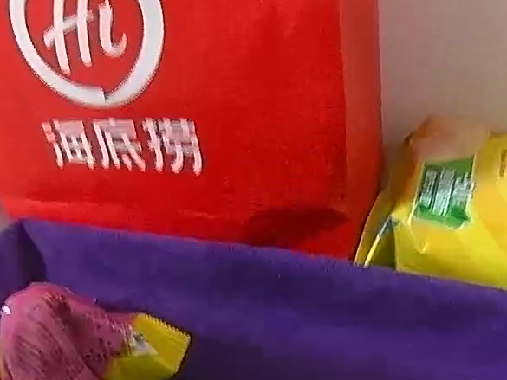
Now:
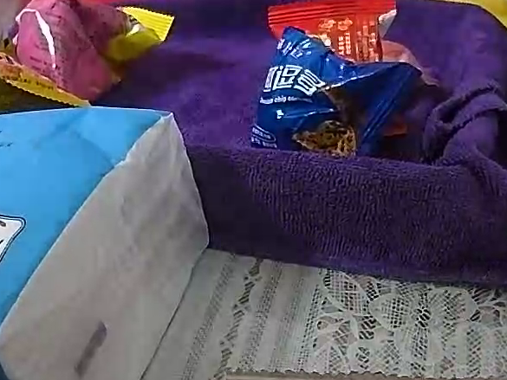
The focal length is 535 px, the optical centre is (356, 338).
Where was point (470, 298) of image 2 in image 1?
out of view
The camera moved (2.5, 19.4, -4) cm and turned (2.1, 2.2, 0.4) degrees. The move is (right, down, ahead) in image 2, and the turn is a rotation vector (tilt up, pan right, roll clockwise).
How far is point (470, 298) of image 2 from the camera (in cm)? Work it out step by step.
Same point in image 1: out of view, so can't triangulate
Depth by eye ≈ 16.3 cm
